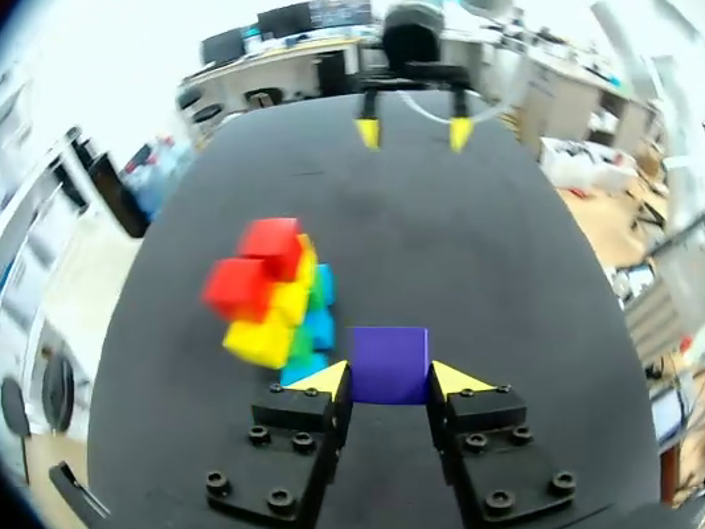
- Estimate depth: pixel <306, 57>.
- 2.341 metres
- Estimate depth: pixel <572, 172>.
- 1.342 metres
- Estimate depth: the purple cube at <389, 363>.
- 0.101 metres
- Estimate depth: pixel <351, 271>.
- 0.294 metres
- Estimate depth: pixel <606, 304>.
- 0.216 metres
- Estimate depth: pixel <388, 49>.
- 0.244 metres
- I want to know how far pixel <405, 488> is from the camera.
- 0.162 metres
